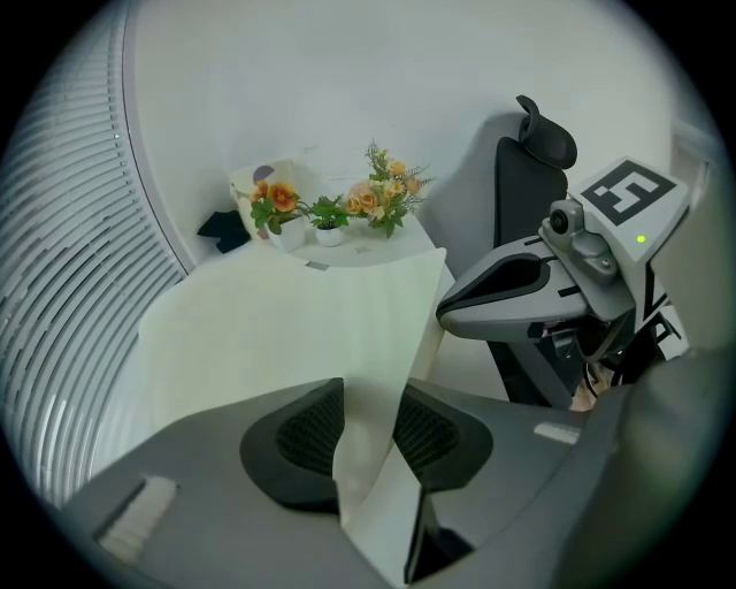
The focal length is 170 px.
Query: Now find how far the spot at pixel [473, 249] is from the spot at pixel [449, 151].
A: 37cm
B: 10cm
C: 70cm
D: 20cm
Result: A
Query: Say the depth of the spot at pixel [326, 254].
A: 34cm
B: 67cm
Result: A
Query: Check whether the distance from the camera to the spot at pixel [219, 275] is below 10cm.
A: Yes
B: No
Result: B
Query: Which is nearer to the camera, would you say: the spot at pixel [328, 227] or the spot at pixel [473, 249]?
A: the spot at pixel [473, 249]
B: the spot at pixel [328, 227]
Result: B
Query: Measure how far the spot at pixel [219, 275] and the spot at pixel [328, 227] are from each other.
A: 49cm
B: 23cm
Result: B
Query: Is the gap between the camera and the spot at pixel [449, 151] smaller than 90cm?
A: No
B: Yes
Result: B
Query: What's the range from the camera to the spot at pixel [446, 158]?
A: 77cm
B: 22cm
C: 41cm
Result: C
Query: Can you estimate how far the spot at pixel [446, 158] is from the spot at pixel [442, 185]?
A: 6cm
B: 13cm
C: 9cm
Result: C
